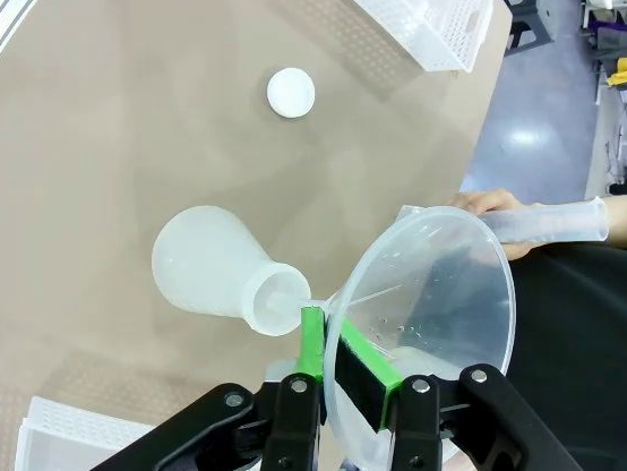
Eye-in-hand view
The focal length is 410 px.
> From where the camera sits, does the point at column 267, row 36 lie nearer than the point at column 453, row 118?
yes
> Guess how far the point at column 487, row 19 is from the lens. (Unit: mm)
about 501mm
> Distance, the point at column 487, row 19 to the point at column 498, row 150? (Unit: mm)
about 1871mm
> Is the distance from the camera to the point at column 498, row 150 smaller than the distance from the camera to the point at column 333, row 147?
no
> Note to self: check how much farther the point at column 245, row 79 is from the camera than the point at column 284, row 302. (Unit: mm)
about 140mm
